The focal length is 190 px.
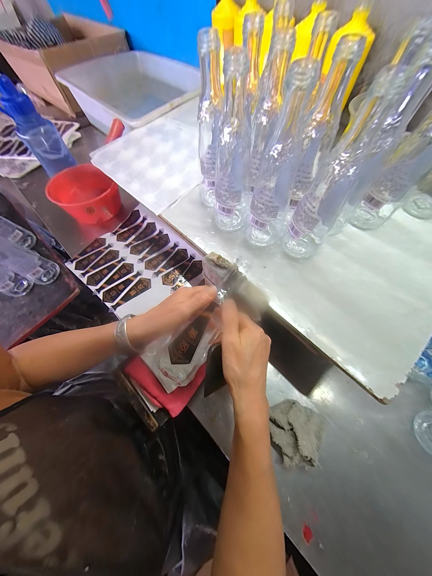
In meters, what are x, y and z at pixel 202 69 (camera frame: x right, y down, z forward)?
(-0.017, -0.277, 0.235)

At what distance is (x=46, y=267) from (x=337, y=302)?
2.236 ft

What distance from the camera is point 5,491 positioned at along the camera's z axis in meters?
0.152

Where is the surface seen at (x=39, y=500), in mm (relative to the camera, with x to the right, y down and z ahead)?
(-154, 185, 162)

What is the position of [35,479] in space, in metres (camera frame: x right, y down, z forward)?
(-0.165, 0.174, 0.169)

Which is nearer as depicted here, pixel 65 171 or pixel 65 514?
pixel 65 514

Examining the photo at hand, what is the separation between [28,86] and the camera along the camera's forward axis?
0.836 meters

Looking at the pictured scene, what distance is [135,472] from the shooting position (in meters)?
0.240

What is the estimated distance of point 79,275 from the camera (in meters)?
0.453

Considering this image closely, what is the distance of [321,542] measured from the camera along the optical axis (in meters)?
0.256

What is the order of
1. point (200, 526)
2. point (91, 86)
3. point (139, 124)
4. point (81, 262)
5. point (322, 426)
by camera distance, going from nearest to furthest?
point (322, 426)
point (200, 526)
point (81, 262)
point (139, 124)
point (91, 86)

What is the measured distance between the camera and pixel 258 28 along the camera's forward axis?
23.6 cm

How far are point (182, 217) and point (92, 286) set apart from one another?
0.269 metres

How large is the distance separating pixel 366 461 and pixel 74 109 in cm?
140.2

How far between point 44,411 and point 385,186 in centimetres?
54.8

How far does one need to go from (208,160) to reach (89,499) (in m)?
0.458

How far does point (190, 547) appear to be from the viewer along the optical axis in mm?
326

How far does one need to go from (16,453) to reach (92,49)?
125.6 cm

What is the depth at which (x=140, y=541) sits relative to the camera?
0.187 meters

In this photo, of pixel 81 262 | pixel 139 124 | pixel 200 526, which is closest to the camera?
pixel 200 526

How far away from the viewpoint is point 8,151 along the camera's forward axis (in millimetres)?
651

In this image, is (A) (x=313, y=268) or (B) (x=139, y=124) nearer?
(A) (x=313, y=268)

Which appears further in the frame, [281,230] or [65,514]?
[281,230]
